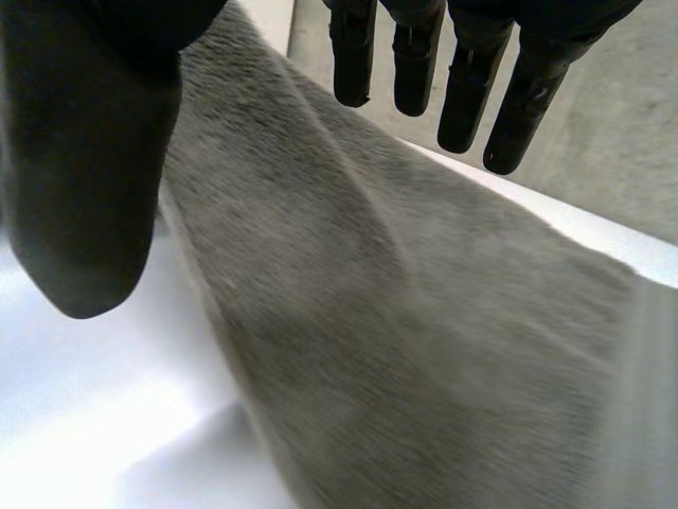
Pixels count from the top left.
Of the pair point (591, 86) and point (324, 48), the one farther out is point (324, 48).
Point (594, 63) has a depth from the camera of 55.4 cm.
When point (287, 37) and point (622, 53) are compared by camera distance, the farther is point (287, 37).
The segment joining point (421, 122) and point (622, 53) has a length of 30.0 cm.
